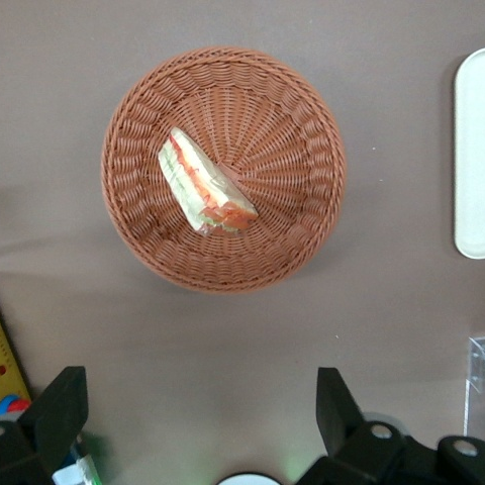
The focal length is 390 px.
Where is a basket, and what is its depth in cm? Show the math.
Pixel: (307, 217)
Edge pixels: (101, 170), (346, 170)
Span in the image = 346 - 101 = 245 px
Real span: about 29.2 cm
Depth = focal length * real span / span in the image = 390 * 29.2 / 245 = 46.5 cm
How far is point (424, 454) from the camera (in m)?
0.102
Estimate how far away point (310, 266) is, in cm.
55.4
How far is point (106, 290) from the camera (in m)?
0.576
